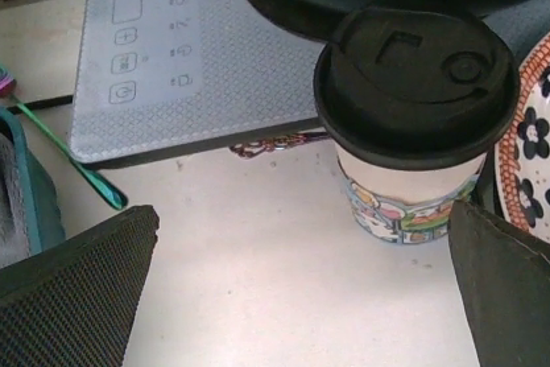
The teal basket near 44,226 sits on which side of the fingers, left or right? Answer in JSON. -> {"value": "left"}
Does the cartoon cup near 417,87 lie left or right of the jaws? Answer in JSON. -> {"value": "right"}
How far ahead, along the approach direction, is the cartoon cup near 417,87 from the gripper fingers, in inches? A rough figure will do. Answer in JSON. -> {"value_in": 3}
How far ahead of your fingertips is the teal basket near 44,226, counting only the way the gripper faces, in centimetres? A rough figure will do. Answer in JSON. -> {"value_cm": 7}
